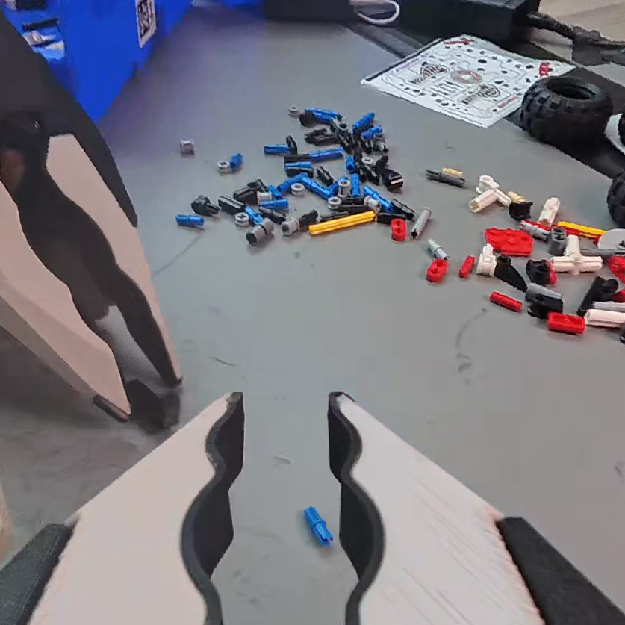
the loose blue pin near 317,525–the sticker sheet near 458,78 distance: 40.7 cm.
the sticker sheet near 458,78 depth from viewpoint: 51.1 cm.
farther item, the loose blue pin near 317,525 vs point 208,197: Point 208,197.
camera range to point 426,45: 57.6 cm.
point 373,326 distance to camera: 29.0 cm.
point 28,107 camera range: 24.0 cm.
